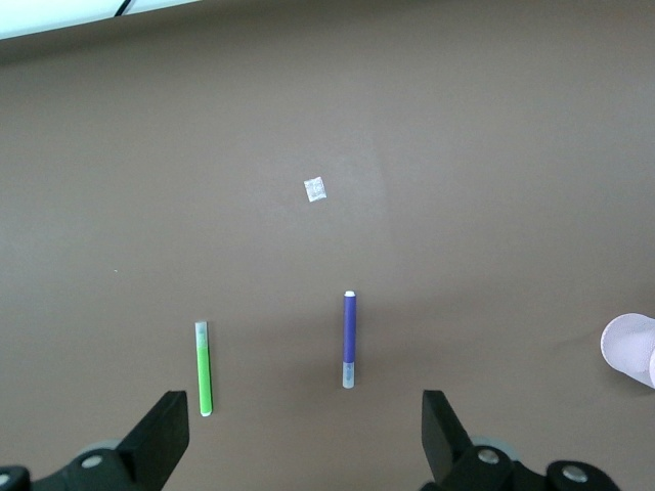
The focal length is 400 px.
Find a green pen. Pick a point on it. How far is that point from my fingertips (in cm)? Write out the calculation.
Where the fingertips would meet: at (305, 399), depth: about 16.4 cm
Green pen: at (201, 326), depth: about 55.4 cm
Forward = object depth - fingertip depth = 55.4 - 16.4 = 39.0 cm
Right of the fingertips: about -17.1 cm
Down from the fingertips: about 4.5 cm
Straight-line distance = sqrt(forward^2 + right^2 + down^2) = sqrt(39.0^2 + (-17.1)^2 + 4.5^2) = 42.8 cm
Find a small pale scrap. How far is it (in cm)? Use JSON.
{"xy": [314, 186], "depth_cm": 54.0}
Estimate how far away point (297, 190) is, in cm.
54.2
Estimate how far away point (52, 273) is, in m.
0.563
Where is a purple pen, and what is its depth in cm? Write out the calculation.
Pixel: (349, 299)
Opposite edges: (348, 388), (350, 291)
Span in pixels = sqrt((350 - 348)^2 + (388 - 291)^2) = 97 px
Real span: about 13.6 cm
Depth = focal length * real span / span in pixels = 400 * 13.6 / 97 = 56.1 cm
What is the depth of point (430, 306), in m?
0.540
